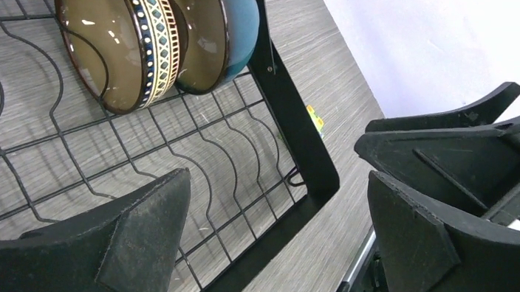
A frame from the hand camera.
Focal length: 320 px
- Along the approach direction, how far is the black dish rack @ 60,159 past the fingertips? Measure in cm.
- about 6.0cm
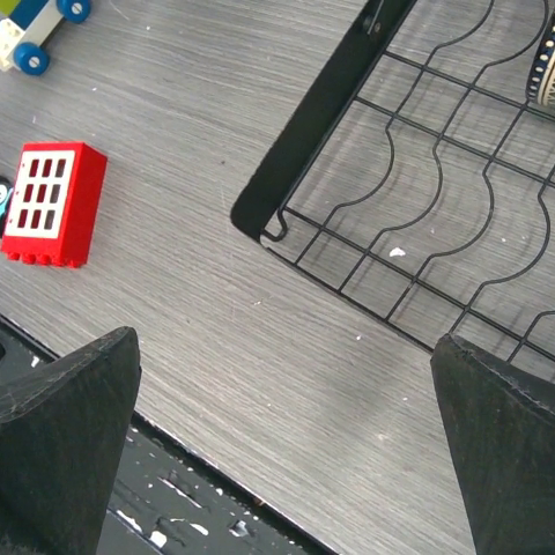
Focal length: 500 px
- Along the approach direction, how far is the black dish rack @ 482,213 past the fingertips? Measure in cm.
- about 16.1cm
